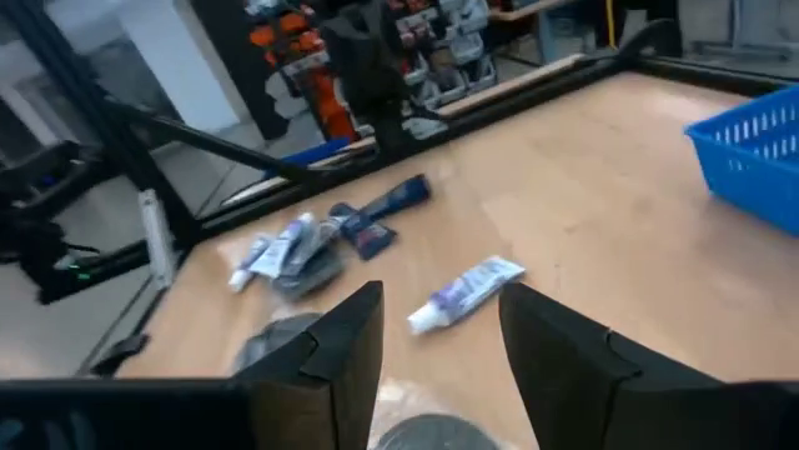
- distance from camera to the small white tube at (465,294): 31 centimeters
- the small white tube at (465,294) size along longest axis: 10 centimeters
